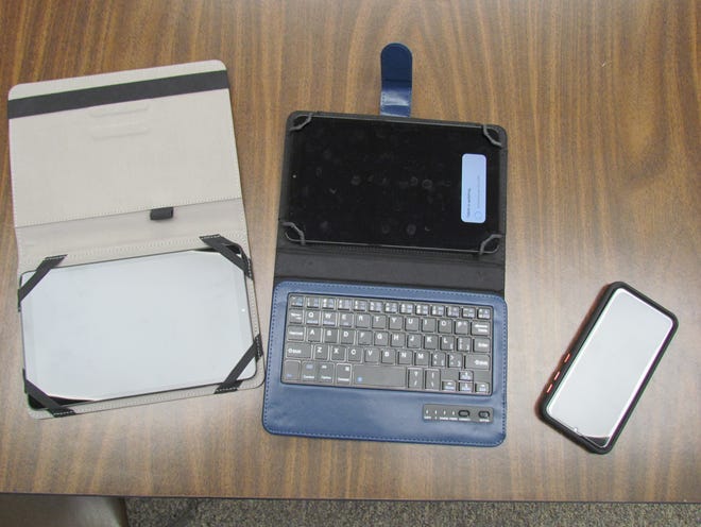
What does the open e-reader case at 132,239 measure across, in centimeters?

Approximately 22.0 centimetres

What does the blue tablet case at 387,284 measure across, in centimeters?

Approximately 22.2 centimetres

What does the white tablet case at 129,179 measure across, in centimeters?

Approximately 22.1 centimetres

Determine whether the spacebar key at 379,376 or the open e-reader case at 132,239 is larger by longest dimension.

The open e-reader case

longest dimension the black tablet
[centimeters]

Approximately 21.3 centimetres

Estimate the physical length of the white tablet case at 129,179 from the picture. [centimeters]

Approximately 32.1 centimetres

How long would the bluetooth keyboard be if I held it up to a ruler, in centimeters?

Approximately 19.1 centimetres

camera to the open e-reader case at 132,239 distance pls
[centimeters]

Approximately 67.5 centimetres

